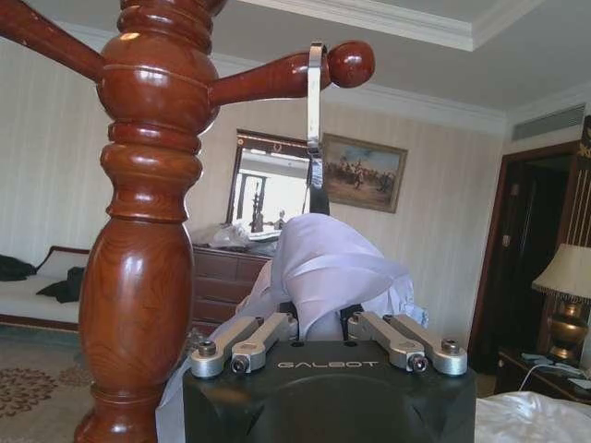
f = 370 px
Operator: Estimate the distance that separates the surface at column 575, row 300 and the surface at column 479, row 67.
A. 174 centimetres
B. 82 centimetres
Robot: A
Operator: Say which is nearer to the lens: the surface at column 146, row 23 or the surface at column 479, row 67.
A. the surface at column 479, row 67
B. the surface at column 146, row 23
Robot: B
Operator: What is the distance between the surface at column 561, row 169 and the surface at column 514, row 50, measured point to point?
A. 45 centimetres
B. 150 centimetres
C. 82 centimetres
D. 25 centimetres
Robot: B
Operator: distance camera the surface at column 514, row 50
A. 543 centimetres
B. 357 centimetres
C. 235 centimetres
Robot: C
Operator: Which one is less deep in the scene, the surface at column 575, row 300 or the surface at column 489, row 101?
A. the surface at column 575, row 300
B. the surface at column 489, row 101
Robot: A
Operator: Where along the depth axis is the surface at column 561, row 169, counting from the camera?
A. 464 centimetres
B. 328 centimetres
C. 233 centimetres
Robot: B
